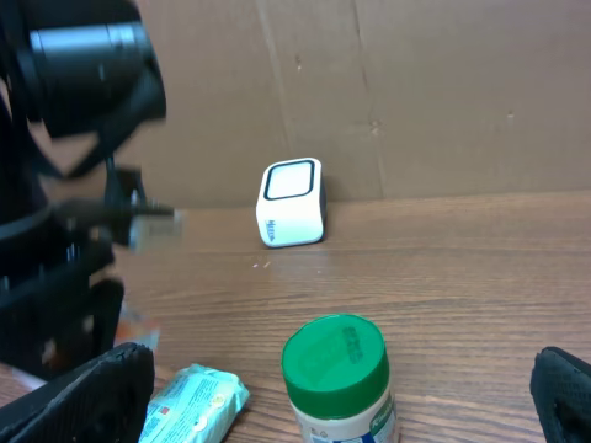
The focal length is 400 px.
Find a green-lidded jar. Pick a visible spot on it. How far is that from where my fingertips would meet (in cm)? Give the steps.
Where the fingertips would meet: pixel (342, 366), depth ~ 9.5 cm
Green-lidded jar: pixel (335, 356), depth ~ 24.1 cm
Forward = object depth - fingertip depth = 24.1 - 9.5 = 14.6 cm
Right of the fingertips ~ -0.5 cm
Down from the fingertips ~ 4.8 cm
Straight-line distance = sqrt(forward**2 + right**2 + down**2) = sqrt(14.6**2 + (-0.5)**2 + 4.8**2) = 15.4 cm
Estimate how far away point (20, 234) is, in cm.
19.6
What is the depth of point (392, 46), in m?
0.545
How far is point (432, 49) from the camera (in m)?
0.531
